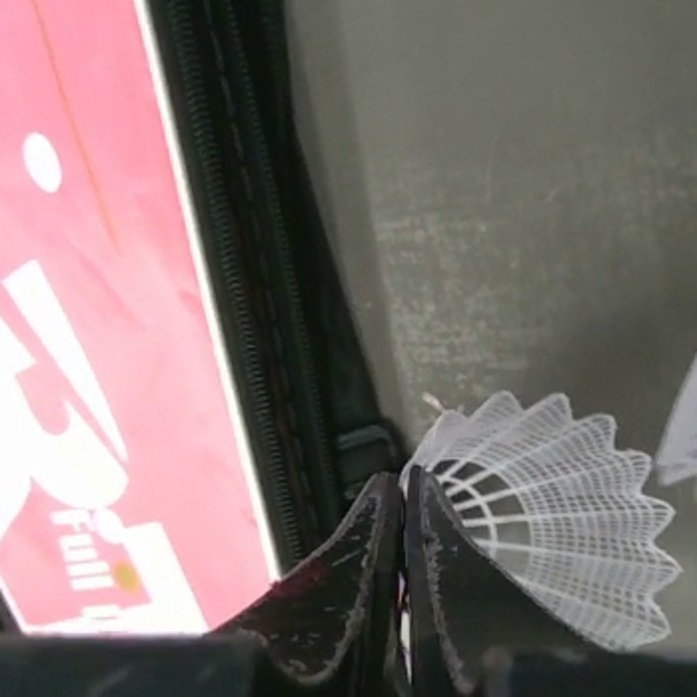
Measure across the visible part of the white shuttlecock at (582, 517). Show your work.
True size ≈ 5.6 cm
Endpoints: (474, 416), (658, 587)
Size in the image = √((658 − 474)² + (587 − 416)²) = 251 px
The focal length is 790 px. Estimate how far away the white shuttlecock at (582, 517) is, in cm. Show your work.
Distance = focal length × true size / size in the image = 790 × 5.6 / 251 = 17.6 cm
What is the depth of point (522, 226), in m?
0.170
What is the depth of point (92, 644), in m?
0.034
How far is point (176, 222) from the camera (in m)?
0.183
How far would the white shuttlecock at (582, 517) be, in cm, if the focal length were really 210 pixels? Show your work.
Distance = focal length × true size / size in the image = 210 × 5.6 / 251 = 4.7 cm
